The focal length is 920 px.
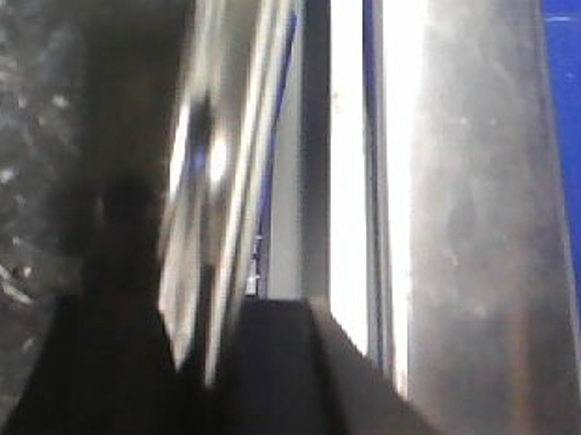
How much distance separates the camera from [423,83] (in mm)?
205

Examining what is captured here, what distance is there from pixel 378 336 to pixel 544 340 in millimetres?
35

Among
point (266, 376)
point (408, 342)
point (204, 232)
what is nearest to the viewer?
point (266, 376)

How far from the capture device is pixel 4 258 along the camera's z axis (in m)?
0.146

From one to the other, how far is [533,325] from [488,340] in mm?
10

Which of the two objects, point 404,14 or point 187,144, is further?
point 404,14

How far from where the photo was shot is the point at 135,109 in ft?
0.471

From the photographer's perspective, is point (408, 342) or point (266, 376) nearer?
point (266, 376)

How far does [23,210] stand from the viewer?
0.475 feet

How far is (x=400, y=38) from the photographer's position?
205 millimetres

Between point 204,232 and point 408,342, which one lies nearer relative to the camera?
point 204,232

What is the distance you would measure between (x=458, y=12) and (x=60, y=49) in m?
0.110

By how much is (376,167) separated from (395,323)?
0.032 m

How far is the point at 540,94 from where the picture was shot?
0.219 metres

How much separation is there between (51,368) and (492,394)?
4.84 inches

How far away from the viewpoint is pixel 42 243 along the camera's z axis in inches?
5.78

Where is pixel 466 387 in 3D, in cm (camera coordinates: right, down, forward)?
(3.5, 3.4, 19.6)

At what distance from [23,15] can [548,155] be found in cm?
12.6

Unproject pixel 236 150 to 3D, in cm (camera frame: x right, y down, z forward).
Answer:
(-0.8, -1.0, 13.7)

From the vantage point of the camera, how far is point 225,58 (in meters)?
0.138

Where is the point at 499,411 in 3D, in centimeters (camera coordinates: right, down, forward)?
(4.1, 3.8, 19.6)

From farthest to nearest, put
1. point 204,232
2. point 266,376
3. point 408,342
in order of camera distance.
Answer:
point 408,342
point 204,232
point 266,376

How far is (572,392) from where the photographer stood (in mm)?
200
